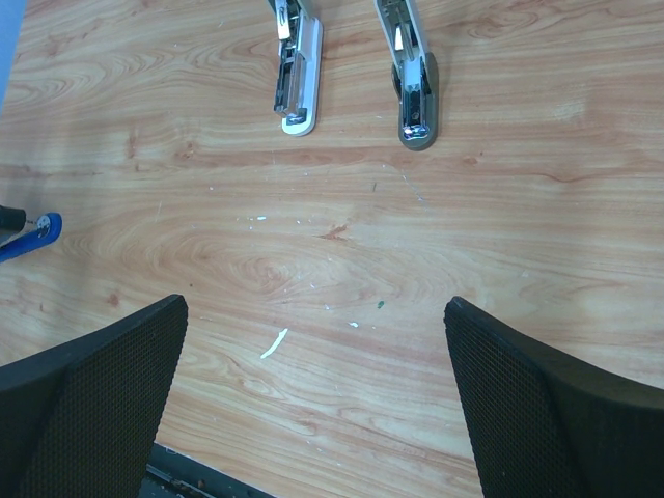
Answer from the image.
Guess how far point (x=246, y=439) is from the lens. 35.5 cm
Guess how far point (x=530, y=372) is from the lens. 8.6 cm
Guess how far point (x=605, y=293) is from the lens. 25.5 cm
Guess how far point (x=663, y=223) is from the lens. 24.7 cm
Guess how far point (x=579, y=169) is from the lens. 27.2 cm
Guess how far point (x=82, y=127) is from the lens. 54.3 cm
